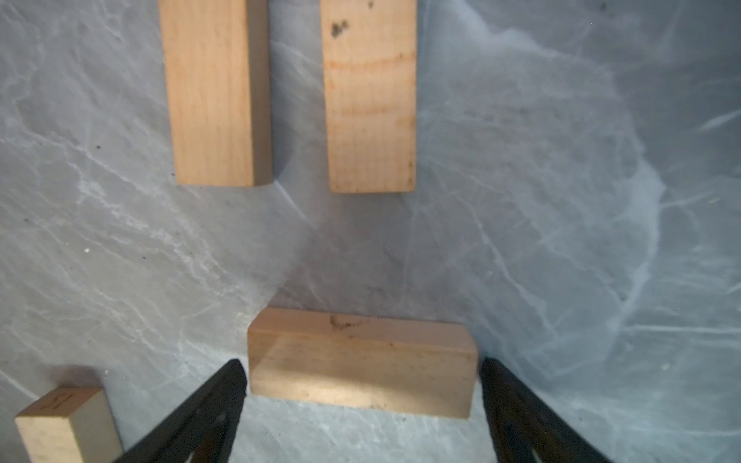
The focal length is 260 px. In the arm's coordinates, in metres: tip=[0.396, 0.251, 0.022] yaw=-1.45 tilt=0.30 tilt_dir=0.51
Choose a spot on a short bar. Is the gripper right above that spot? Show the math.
Short bar: at (361, 361)
Spot straight below the gripper: (359, 373)
Error right in the picture ≈ 0.002 m
Error up in the picture ≈ 0.010 m
Picture right, in the arm's axes = (cos(yaw), sin(yaw)) = (cos(-1.45), sin(-1.45)) = (0.121, -0.993)
Picture up, in the arm's axes = (-sin(yaw), cos(yaw)) = (0.993, 0.121)
Move = error right * picture right + error up * picture up = 0.002 * (0.121, -0.993) + 0.010 * (0.993, 0.121) = (0.010, -0.001) m
New position = tip + move = (0.396, 0.251) + (0.010, -0.001) = (0.406, 0.250) m
Distance to move = sqrt(0.010^2 + (-0.001)^2) = 0.010 m
Lined up (within 0.02 m)? 0.010 < 0.02, so yes
